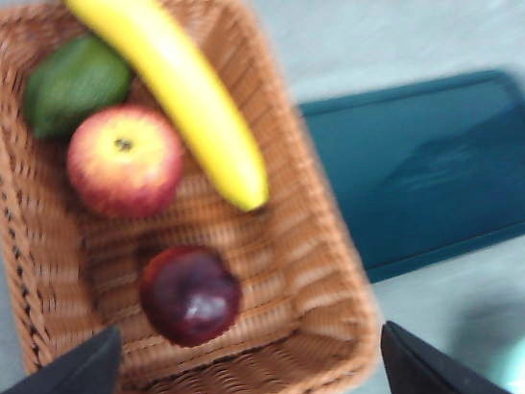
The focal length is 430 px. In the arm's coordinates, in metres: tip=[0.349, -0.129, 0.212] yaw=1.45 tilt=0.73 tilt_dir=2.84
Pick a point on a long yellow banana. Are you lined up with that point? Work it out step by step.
Long yellow banana: at (174, 91)
Spot straight below the gripper: (212, 370)
Gap right in the picture ≈ -0.034 m
Gap up in the picture ≈ 0.172 m
Picture right, in the arm's axes = (cos(yaw), sin(yaw)) = (cos(1.45), sin(1.45)) = (0.121, 0.993)
Picture up, in the arm's axes = (-sin(yaw), cos(yaw)) = (-0.993, 0.121)
Move = gap right × picture right + gap up × picture up = -0.034 × (0.121, 0.993) + 0.172 × (-0.993, 0.121) = (-0.175, -0.013) m
Goal = tip + move = (0.349, -0.129) + (-0.175, -0.013) = (0.174, -0.142) m
Distance to move = √((-0.175)² + (-0.013)²) = 0.175 m
Lined up (within 0.02 m)? 0.175 ≥ 0.02, so no
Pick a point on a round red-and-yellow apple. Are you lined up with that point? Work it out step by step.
Round red-and-yellow apple: at (124, 159)
Spot straight below the gripper: (212, 370)
Gap right in the picture ≈ -0.059 m
Gap up in the picture ≈ 0.113 m
Picture right, in the arm's axes = (cos(yaw), sin(yaw)) = (cos(1.45), sin(1.45)) = (0.121, 0.993)
Picture up, in the arm's axes = (-sin(yaw), cos(yaw)) = (-0.993, 0.121)
Move = gap right × picture right + gap up × picture up = -0.059 × (0.121, 0.993) + 0.113 × (-0.993, 0.121) = (-0.119, -0.045) m
Goal = tip + move = (0.349, -0.129) + (-0.119, -0.045) = (0.230, -0.174) m
Distance to move = √((-0.119)² + (-0.045)²) = 0.127 m
Lined up (within 0.02 m)? 0.127 ≥ 0.02, so no
